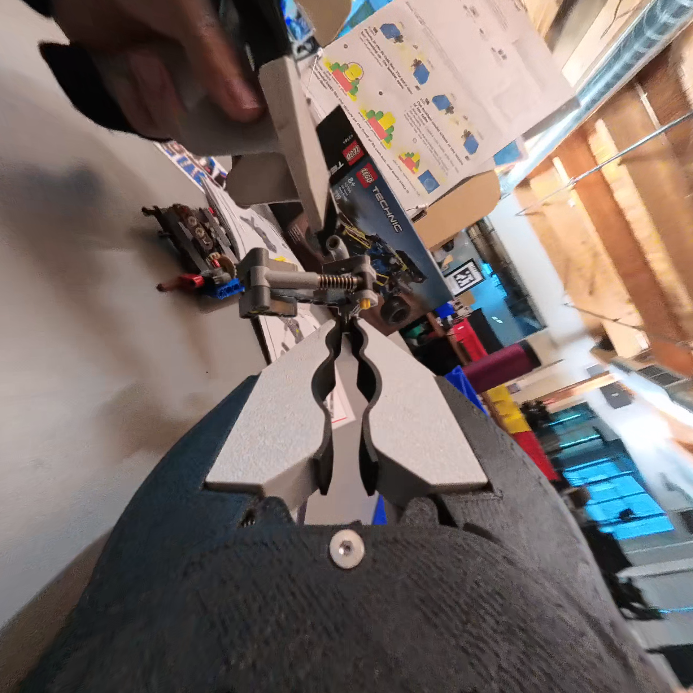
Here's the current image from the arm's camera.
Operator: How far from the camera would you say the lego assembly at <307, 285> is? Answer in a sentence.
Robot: Seen from the camera, the lego assembly at <307, 285> lies at a depth of 124 millimeters.
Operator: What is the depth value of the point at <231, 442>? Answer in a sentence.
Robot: The point at <231, 442> is at a depth of 72 millimeters.
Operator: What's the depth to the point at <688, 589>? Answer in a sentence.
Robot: Measured from the camera, the point at <688, 589> is 4290 millimeters away.
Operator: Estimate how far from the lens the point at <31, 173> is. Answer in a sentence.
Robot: The point at <31, 173> lies at roughly 147 millimeters from the camera.
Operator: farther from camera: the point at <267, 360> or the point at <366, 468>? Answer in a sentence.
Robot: Checking the point at <267, 360> against the point at <366, 468>, the farther from the camera turns out to be the point at <267, 360>.
